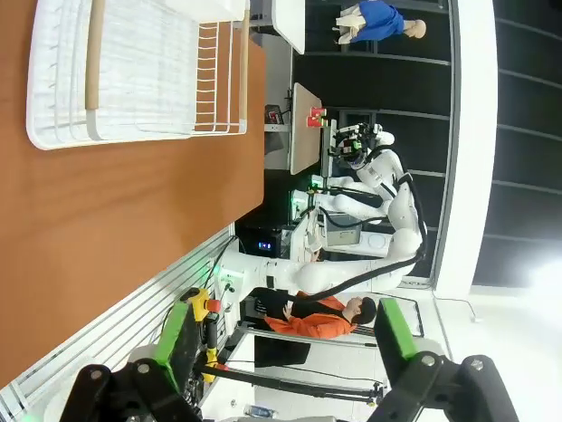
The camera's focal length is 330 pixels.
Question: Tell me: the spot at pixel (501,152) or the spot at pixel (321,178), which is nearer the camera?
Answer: The spot at pixel (321,178).

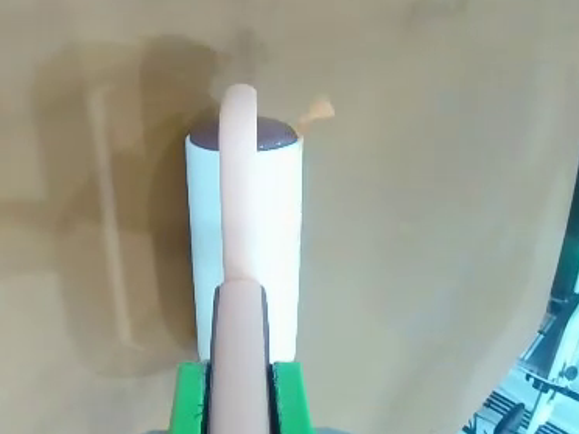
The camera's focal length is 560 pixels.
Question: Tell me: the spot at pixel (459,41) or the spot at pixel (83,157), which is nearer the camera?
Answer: The spot at pixel (83,157).

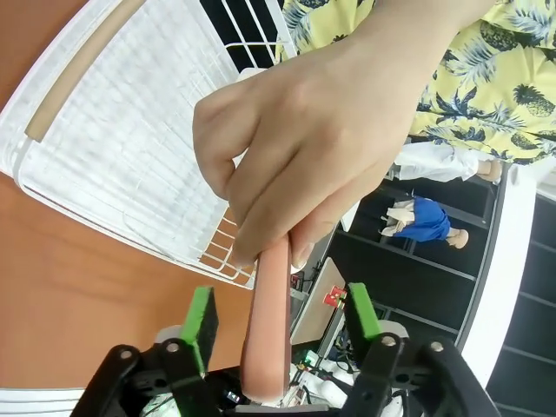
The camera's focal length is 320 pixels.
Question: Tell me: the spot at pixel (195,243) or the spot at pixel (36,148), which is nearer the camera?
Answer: The spot at pixel (36,148).

